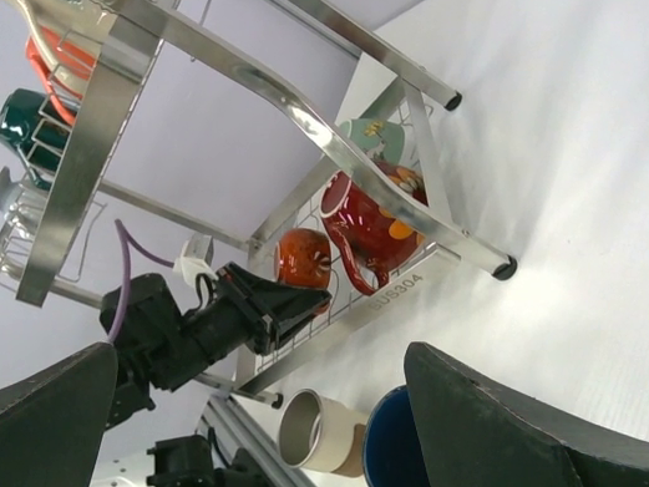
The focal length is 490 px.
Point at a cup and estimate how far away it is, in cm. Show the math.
Pixel: (319, 436)
Endpoints: (317, 469), (329, 400)
Apparent size = sqrt((329 - 317)**2 + (469 - 400)**2) = 70 px
True size ~ 6.6 cm
Depth = focal length * true size / apparent size = 490 * 6.6 / 70 = 46.2 cm
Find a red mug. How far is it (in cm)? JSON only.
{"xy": [369, 237], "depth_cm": 46.9}
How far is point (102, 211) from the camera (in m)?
0.816
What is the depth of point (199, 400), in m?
0.935
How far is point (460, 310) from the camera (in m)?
0.467
